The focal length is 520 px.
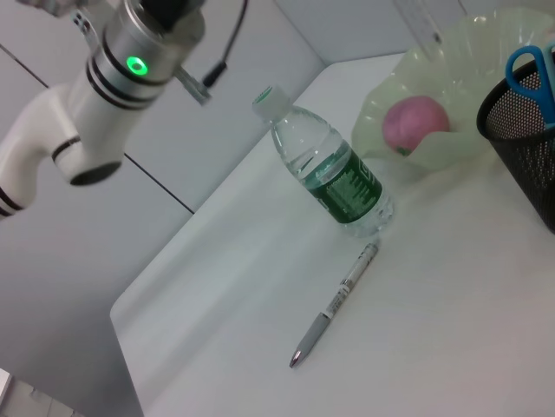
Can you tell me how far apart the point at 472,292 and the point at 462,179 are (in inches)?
5.45

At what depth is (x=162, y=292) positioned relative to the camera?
0.799 meters

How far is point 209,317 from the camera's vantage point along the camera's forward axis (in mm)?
648

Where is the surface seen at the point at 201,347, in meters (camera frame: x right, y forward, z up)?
(-0.095, 0.614, -0.160)

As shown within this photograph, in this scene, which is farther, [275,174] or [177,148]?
[177,148]

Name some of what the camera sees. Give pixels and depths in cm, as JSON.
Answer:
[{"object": "bottle", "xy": [334, 178], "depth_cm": 49.7}]

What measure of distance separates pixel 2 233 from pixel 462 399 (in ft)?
2.432

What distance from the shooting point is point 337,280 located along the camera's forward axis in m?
0.525

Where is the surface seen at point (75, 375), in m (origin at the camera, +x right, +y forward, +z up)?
(-0.361, 0.922, -0.288)

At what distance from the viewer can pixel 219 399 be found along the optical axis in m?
0.523

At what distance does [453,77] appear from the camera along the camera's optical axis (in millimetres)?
615

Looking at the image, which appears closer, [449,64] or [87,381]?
[449,64]

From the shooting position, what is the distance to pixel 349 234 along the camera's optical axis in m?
0.567

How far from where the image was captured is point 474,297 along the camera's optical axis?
0.398 meters

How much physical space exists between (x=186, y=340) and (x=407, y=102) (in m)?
0.382

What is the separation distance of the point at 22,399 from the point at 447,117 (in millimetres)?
1778

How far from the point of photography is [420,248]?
0.477 m

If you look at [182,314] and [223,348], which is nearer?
[223,348]
